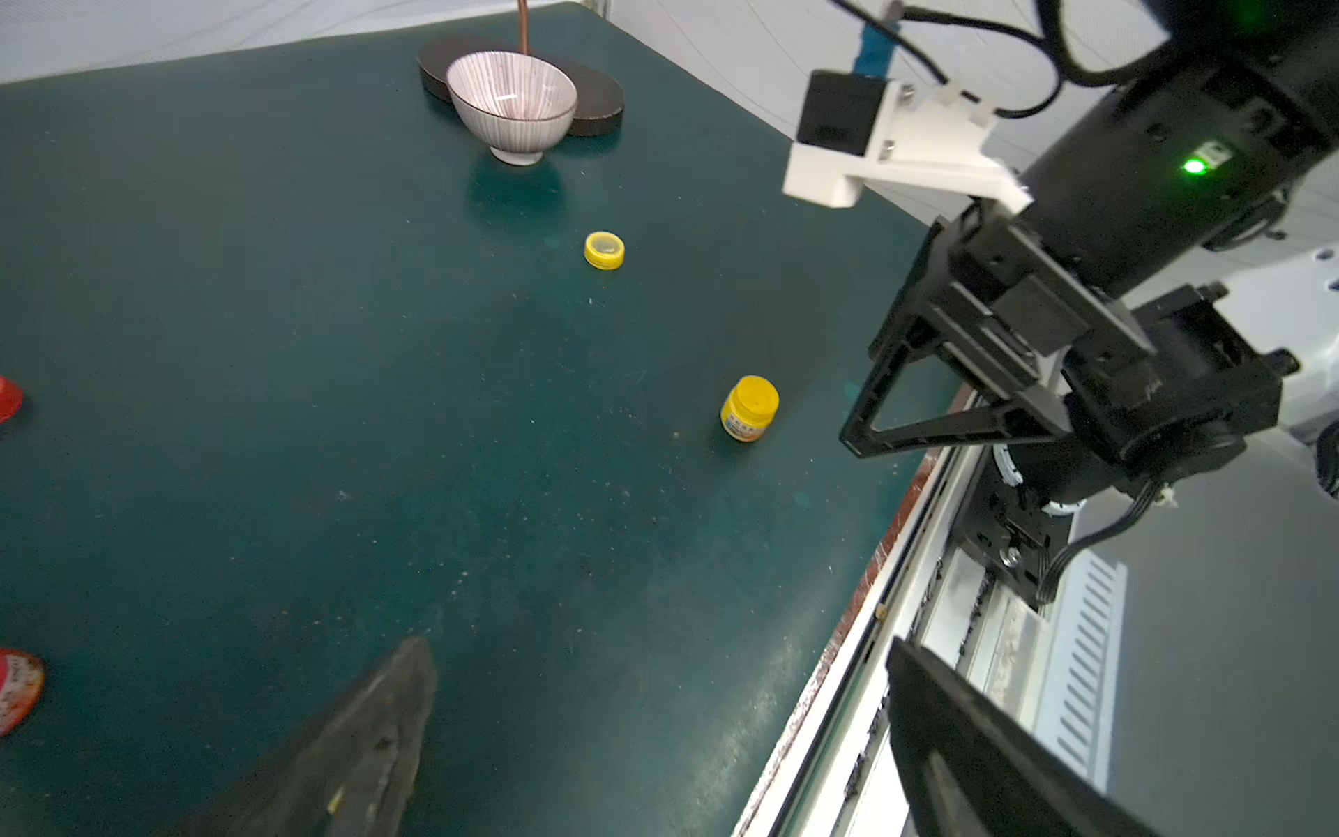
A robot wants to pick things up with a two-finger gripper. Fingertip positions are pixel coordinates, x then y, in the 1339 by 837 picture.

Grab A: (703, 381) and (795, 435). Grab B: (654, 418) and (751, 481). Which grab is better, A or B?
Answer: A

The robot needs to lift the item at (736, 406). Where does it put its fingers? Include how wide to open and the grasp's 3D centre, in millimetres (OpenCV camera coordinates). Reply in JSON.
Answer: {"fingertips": [[712, 395], [778, 438]], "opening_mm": 53, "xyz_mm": [57, 8, 330]}

